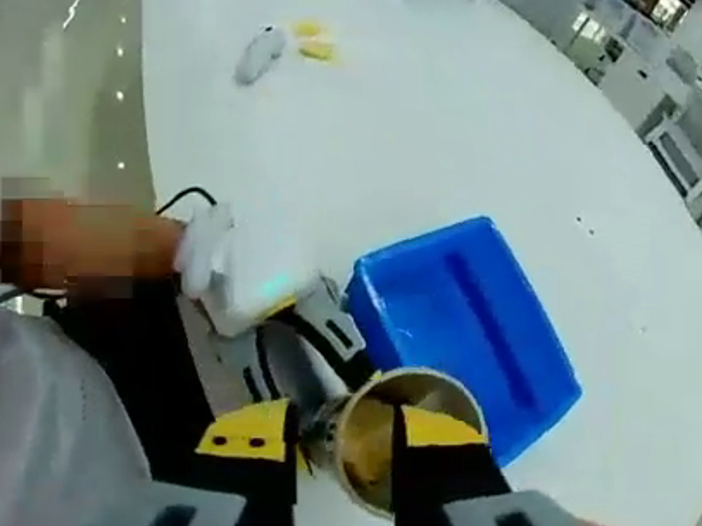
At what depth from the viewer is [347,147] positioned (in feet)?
1.53

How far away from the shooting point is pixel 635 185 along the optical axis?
0.64 m

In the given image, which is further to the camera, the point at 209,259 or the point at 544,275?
the point at 544,275

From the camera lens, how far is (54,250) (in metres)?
0.23

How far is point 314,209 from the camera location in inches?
16.19

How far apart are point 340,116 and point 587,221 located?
44.7 cm

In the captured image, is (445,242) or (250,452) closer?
(250,452)

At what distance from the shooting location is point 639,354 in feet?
1.43

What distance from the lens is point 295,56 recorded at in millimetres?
536

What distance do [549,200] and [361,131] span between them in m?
0.32

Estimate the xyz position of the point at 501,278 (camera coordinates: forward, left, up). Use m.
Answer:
(0.369, -0.162, -0.019)

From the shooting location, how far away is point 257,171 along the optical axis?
41.6 cm

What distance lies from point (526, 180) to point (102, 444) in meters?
0.66

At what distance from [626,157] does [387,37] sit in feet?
2.15

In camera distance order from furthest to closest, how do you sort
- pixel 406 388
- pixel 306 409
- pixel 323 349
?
pixel 306 409
pixel 323 349
pixel 406 388

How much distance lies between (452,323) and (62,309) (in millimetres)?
498

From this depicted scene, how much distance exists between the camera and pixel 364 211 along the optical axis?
0.43 meters

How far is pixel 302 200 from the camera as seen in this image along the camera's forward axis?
41.3 centimetres

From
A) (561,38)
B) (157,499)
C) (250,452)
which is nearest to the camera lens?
(157,499)

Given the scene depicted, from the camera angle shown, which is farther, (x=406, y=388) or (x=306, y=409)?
(x=306, y=409)

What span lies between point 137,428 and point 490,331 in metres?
0.41

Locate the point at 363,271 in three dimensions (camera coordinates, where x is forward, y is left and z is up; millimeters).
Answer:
(308, -10, -7)

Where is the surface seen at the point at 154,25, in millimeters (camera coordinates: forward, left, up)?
(516, 385, 453)
